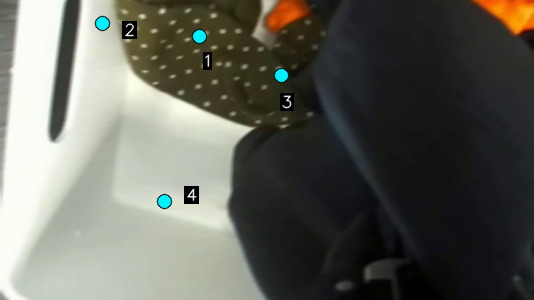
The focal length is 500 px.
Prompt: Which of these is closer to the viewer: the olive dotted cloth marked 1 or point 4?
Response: The olive dotted cloth marked 1, I think.

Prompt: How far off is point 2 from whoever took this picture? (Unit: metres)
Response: Depth: 0.380 m.

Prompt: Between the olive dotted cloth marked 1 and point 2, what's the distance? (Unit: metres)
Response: Close to 0.067 m.

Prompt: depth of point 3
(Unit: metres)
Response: 0.383 m or so.

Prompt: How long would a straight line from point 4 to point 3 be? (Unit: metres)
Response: Around 0.171 m, point to point.

